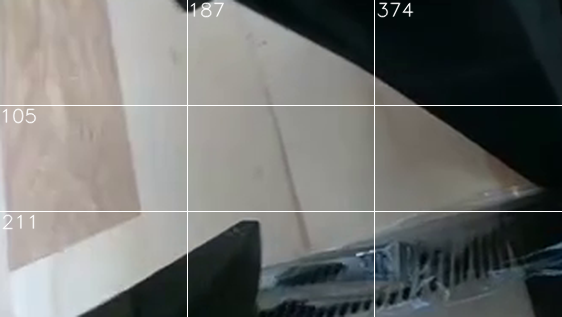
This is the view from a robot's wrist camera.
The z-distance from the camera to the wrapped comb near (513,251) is 9.6cm.
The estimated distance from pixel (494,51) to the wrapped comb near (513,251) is 3.8cm.
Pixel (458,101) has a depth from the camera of 9.4cm.
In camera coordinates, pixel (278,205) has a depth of 13.1cm.
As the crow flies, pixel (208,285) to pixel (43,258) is 9.7cm.
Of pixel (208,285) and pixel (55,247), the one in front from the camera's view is pixel (208,285).
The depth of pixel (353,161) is 12.5cm.
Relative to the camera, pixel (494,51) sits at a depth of 8.1cm.
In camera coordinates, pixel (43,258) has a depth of 15.8cm.
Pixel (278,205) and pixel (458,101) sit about 5.3cm from each other.
